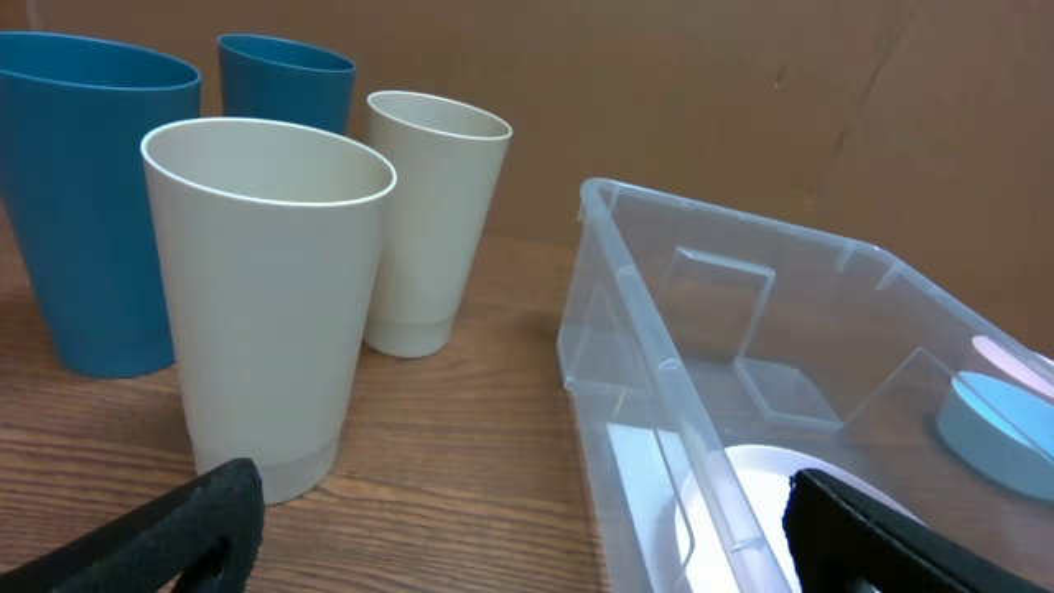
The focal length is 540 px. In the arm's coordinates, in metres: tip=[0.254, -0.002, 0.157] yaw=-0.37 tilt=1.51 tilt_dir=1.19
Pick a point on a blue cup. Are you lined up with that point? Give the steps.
Blue cup: at (93, 91)
Going straight down, the gripper lands: below the image
Offset right in the image: about -0.188 m
Offset up in the image: about 0.169 m
Image right, in the arm's axes = (cos(yaw), sin(yaw)) = (cos(-0.37), sin(-0.37)) = (0.932, -0.362)
Image up, in the arm's axes = (-sin(yaw), cos(yaw)) = (0.362, 0.932)
Move = offset right * image right + offset up * image up = -0.188 * (0.932, -0.362) + 0.169 * (0.362, 0.932) = (-0.114, 0.226) m
New position = tip + move = (0.254, -0.002) + (-0.114, 0.226) = (0.140, 0.224) m
Length of the move = sqrt((-0.114)^2 + 0.226^2) = 0.253 m
Lined up (within 0.02 m)? 0.253 >= 0.02, so no
